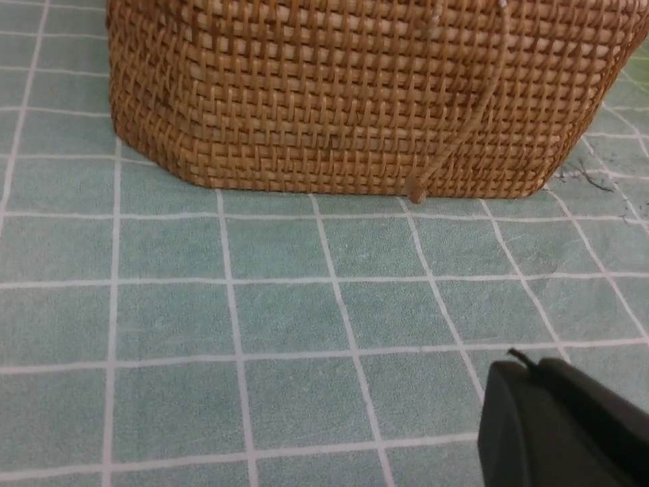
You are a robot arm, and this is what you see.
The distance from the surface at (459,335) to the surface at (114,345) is 14.8 cm.
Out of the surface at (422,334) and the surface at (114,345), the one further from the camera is the surface at (422,334).
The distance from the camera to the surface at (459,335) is 27.7 cm.
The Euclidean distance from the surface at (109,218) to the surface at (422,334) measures 15.2 cm.
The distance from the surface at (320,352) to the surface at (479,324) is 8.1 cm.
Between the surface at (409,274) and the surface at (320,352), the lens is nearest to the surface at (320,352).
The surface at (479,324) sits 28.5 cm from the camera.
